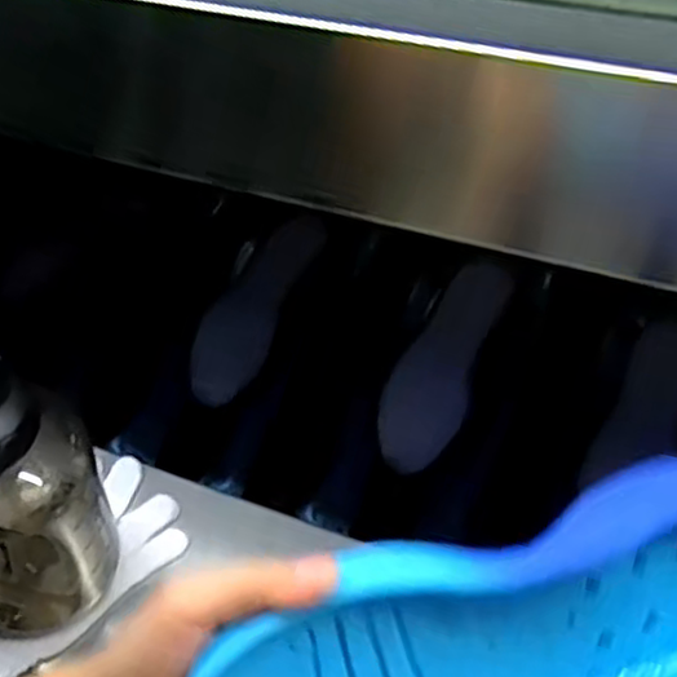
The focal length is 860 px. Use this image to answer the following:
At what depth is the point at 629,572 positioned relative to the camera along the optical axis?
32.4 centimetres

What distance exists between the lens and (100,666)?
27.1 cm

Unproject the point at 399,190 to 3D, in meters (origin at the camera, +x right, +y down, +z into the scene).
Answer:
(0.044, -0.113, 0.703)

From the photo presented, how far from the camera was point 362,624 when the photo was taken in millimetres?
295

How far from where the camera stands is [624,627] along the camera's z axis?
324mm

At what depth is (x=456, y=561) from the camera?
1.013 feet

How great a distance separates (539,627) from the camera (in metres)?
0.318

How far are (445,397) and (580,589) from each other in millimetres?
473

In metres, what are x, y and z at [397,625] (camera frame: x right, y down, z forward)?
(0.020, 0.102, 0.301)

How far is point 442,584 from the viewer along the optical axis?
0.301 metres

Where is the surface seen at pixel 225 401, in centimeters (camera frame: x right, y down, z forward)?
(-11.2, 6.3, 82.3)

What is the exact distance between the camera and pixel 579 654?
32.1 cm

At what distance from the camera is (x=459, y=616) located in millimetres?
309
